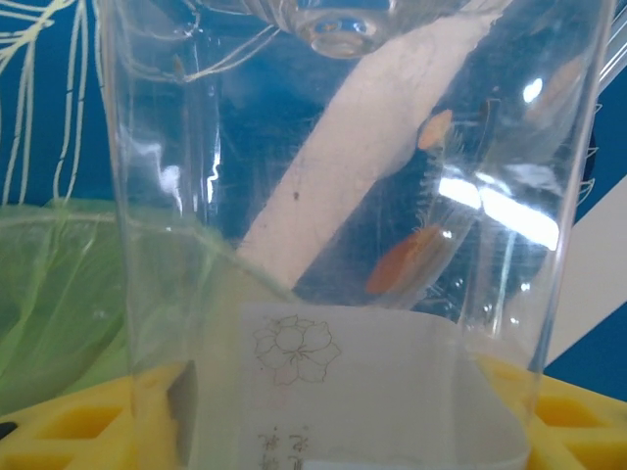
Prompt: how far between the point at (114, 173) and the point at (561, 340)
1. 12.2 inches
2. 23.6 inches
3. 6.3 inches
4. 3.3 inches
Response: 2. 23.6 inches

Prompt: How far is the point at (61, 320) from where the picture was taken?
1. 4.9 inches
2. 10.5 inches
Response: 2. 10.5 inches

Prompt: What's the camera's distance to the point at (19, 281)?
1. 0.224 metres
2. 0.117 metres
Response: 1. 0.224 metres

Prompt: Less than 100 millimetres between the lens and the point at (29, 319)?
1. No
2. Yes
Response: 1. No

